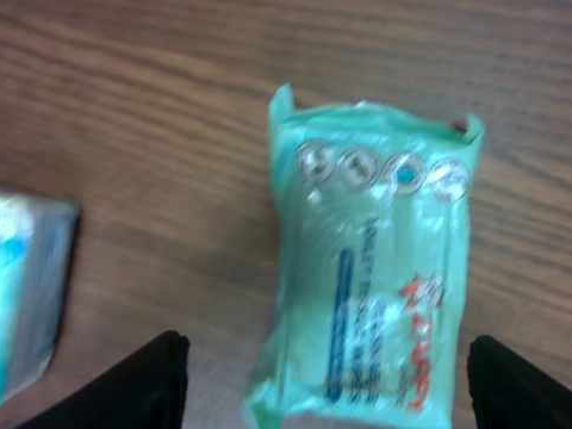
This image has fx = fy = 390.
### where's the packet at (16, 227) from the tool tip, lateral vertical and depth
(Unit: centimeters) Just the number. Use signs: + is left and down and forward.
(+11.0, -1.3, +4.4)

